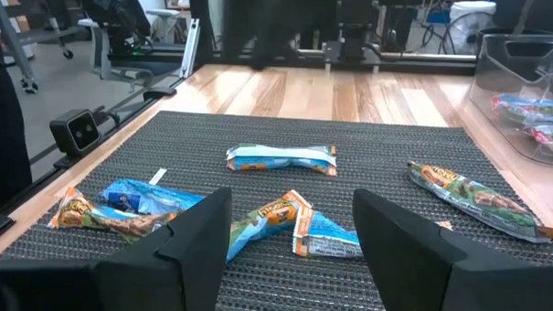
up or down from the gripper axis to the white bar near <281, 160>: Down.
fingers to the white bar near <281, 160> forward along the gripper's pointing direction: 8.8 inches.
